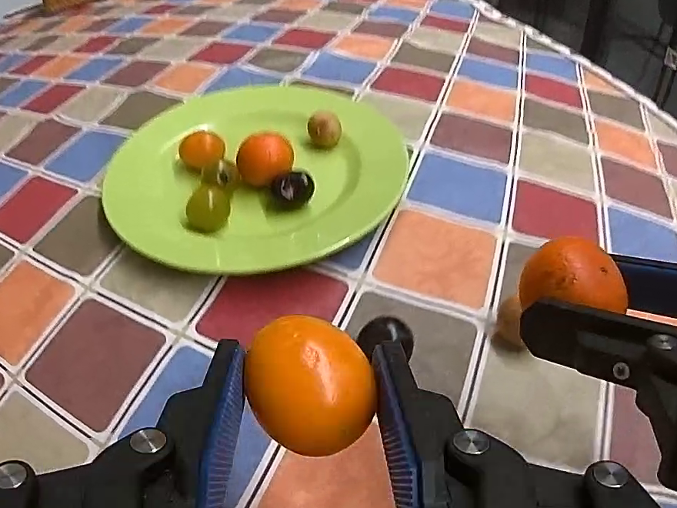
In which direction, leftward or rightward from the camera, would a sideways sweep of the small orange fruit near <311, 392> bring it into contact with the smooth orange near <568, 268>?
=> Rightward.
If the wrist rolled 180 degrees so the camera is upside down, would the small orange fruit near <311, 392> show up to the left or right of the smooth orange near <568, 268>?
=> Right.
